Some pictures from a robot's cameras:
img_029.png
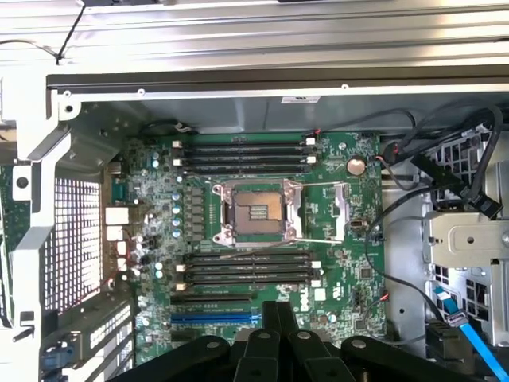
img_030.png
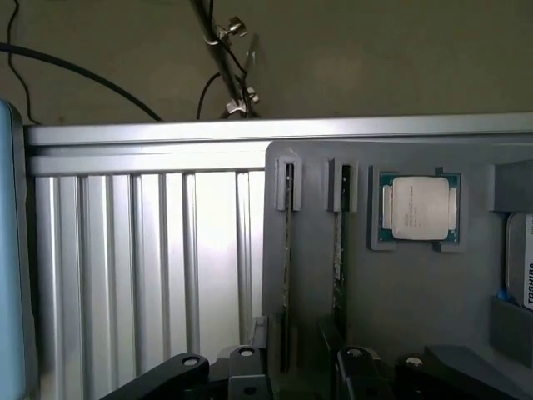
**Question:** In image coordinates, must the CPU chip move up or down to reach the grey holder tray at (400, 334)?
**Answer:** down

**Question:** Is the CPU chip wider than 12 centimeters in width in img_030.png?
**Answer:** Nope

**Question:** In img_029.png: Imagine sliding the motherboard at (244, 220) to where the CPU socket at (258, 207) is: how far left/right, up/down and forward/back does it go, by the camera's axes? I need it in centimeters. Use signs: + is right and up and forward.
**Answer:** [1.6, 1.5, 0.1]

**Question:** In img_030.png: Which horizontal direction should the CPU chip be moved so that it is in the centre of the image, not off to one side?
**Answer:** left

